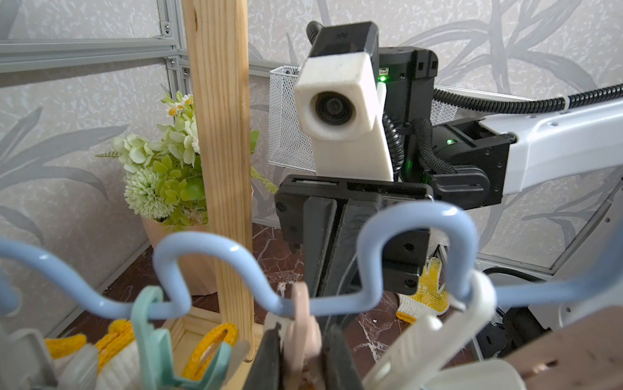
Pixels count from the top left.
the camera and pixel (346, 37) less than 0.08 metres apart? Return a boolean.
False
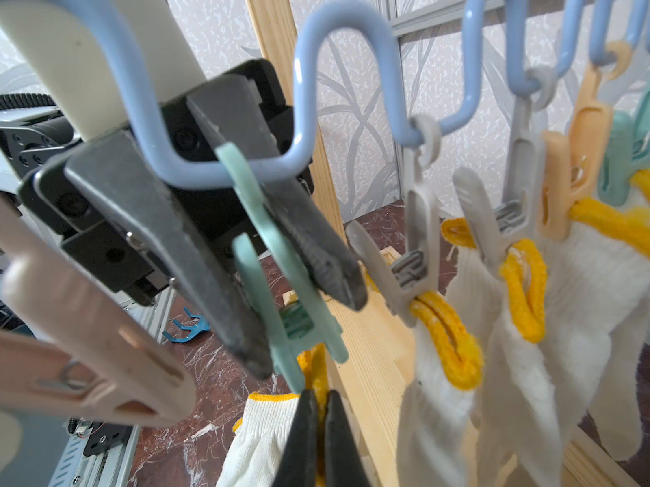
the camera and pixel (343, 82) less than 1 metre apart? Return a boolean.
True
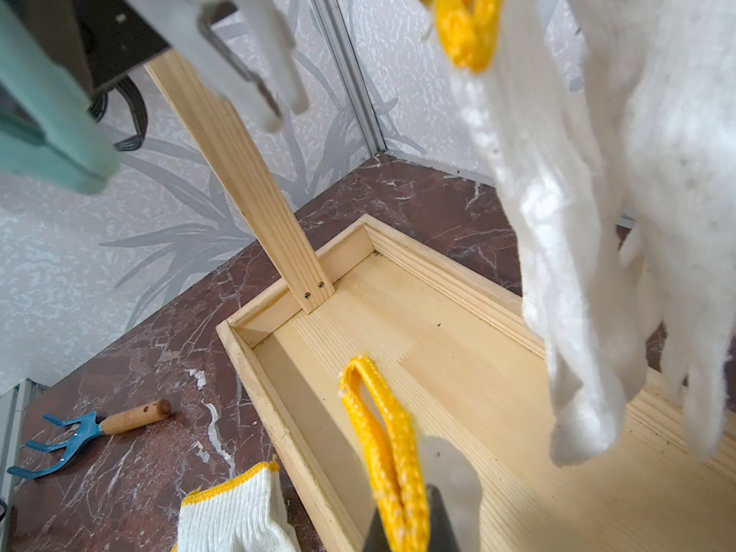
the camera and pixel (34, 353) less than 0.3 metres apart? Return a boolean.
False
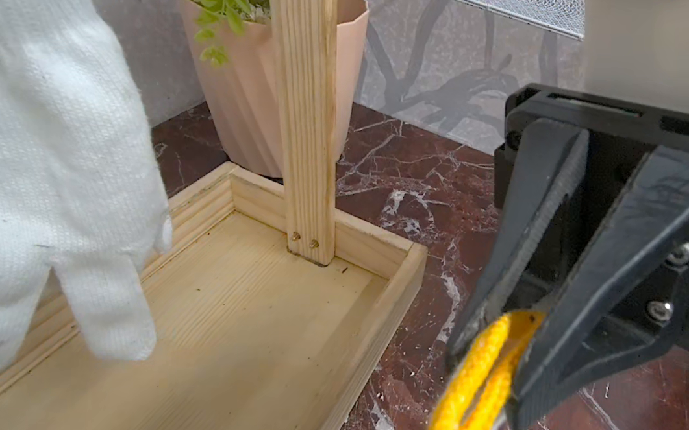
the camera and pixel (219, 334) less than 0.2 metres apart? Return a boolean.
False
